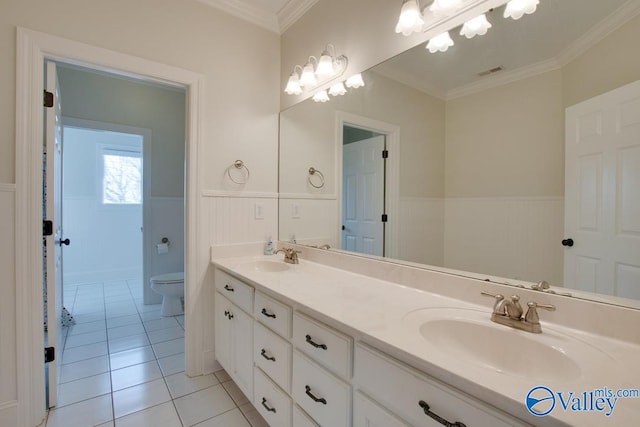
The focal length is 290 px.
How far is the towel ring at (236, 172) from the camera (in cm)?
211.1
